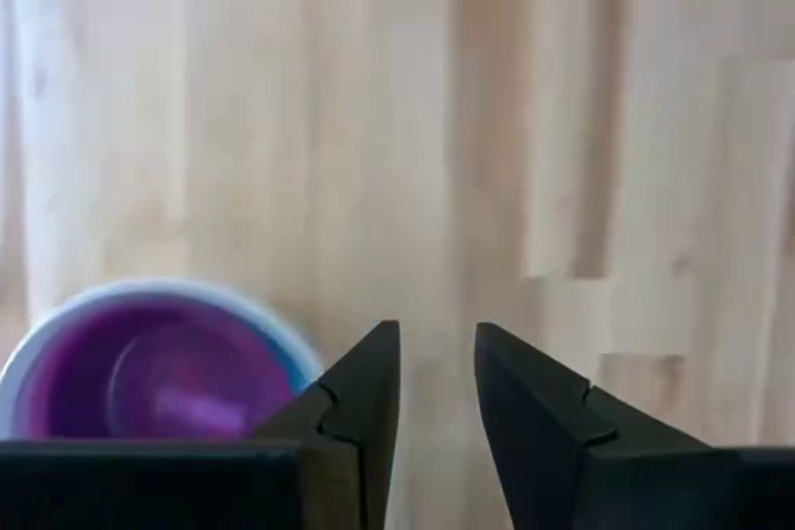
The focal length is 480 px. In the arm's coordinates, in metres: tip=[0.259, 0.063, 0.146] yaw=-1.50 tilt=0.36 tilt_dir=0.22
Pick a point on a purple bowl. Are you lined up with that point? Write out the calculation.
Purple bowl: pixel (152, 374)
Spot straight below the gripper: (434, 308)
Gap right in the image ≈ -0.149 m
Gap up in the image ≈ -0.035 m
Image right, in the arm's axes = (cos(yaw), sin(yaw)) = (cos(-1.50), sin(-1.50)) = (0.071, -0.997)
Image up, in the arm's axes = (-sin(yaw), cos(yaw)) = (0.997, 0.071)
Move = gap right × image right + gap up × image up = -0.149 × (0.071, -0.997) + (-0.035) × (0.997, 0.071) = (-0.045, 0.146) m
Goal = tip + move = (0.259, 0.063) + (-0.045, 0.146) = (0.214, 0.209) m
Distance to move = √((-0.045)² + 0.146²) = 0.153 m
Lined up (within 0.02 m)? 0.153 ≥ 0.02, so no
